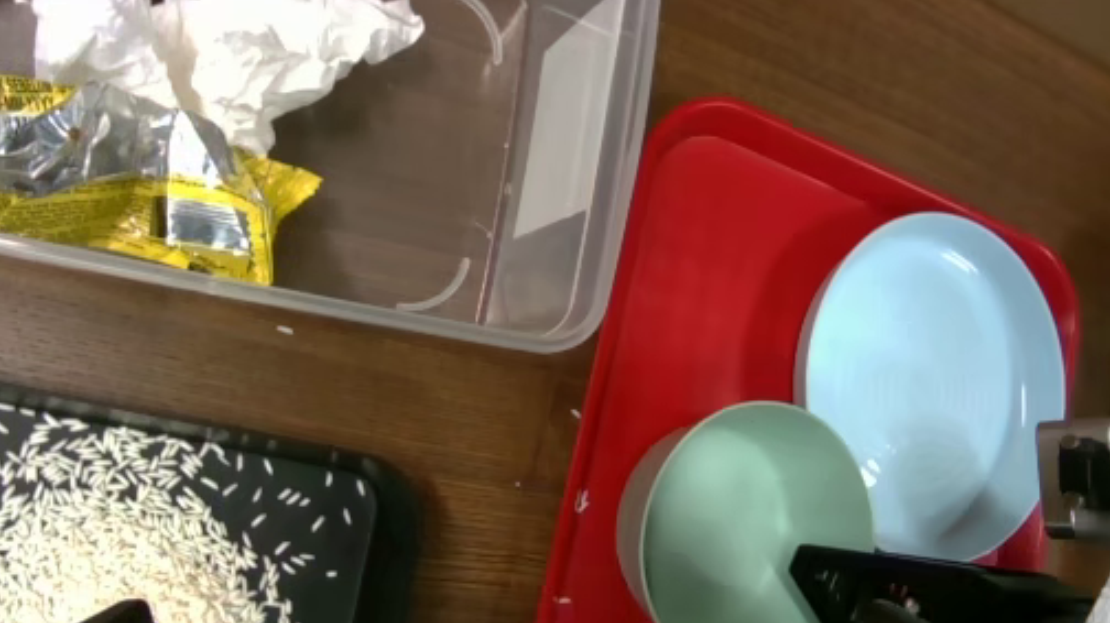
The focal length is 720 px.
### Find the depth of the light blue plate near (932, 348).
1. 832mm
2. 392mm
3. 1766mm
2.

